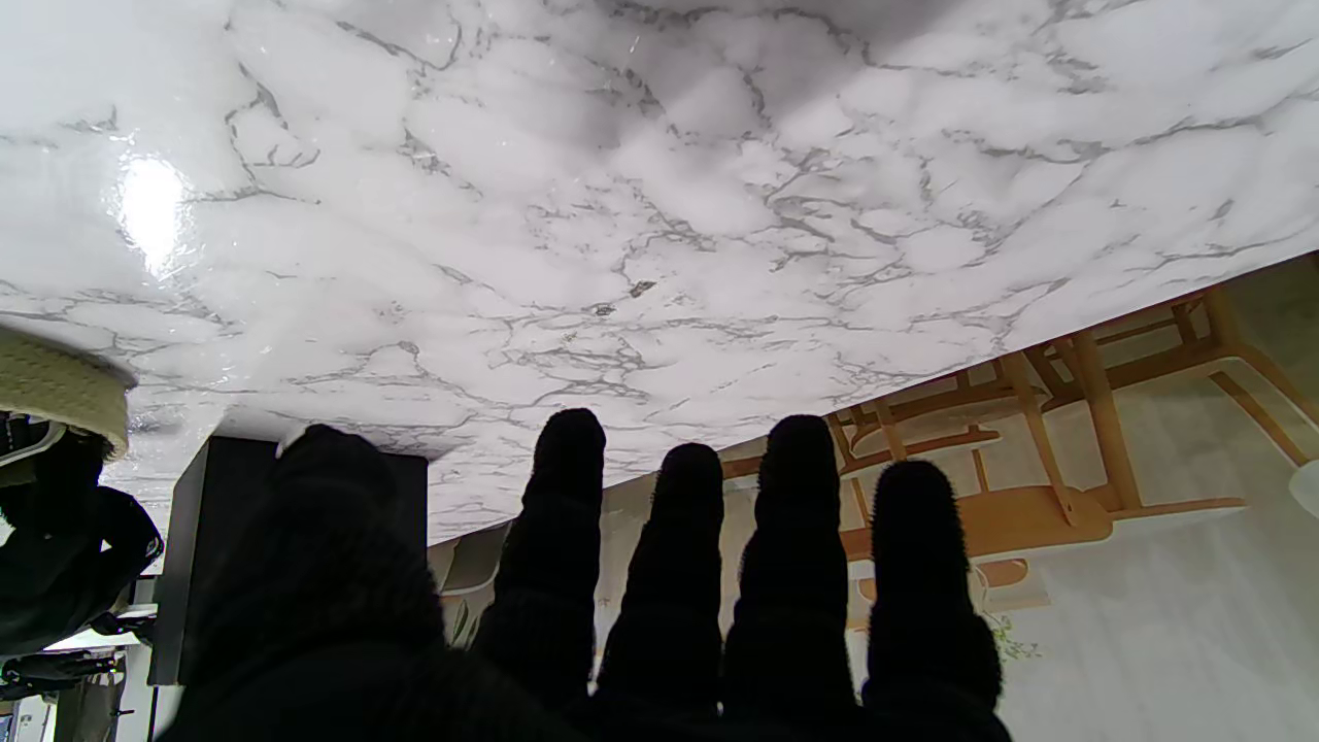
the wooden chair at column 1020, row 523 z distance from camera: 51.8 cm
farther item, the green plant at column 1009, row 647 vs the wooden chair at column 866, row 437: the wooden chair
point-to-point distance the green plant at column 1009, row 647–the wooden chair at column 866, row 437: 22.7 cm
